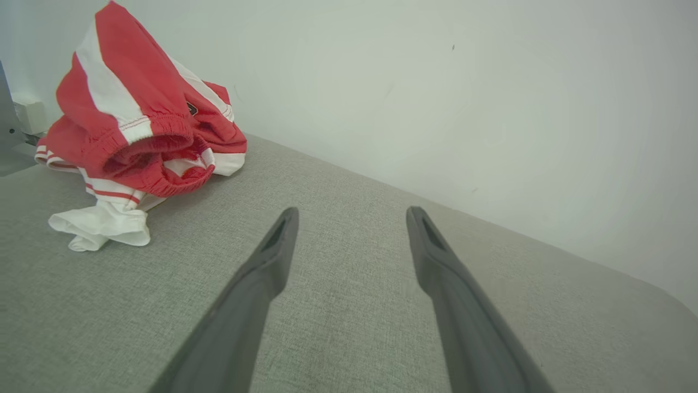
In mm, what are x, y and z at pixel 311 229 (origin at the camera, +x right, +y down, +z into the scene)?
(-42, 22, 288)

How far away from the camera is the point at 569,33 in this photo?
45.0 cm

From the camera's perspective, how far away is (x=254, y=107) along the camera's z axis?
595 millimetres

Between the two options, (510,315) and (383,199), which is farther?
(383,199)

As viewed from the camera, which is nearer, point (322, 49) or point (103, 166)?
point (103, 166)

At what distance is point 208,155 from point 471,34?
0.502m

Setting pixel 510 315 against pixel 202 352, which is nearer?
pixel 202 352

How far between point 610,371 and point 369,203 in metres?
0.318

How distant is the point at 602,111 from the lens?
498 millimetres

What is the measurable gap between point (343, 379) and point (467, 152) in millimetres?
528

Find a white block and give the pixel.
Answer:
[31,115]

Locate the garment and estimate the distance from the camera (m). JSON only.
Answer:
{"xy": [136, 136], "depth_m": 0.193}

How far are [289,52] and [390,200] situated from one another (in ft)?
1.254

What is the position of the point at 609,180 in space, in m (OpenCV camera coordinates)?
(0.566, -0.061, 0.554)

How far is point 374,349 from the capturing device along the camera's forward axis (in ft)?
0.667

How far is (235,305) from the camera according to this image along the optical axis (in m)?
0.066

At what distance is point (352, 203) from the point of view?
35.7cm

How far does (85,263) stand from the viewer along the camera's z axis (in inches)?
7.58

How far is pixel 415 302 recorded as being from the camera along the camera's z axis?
0.817 ft
